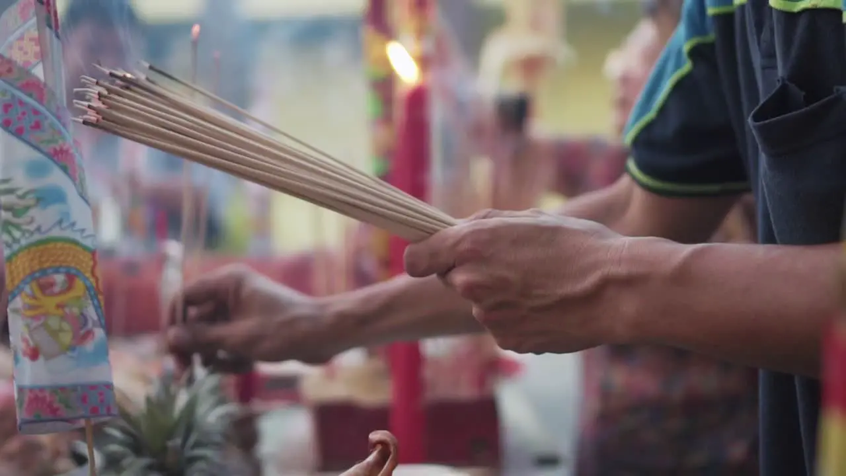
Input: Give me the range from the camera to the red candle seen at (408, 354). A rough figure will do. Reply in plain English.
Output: Relative to the camera, the red candle seen at (408, 354) sits at a depth of 993 millimetres.
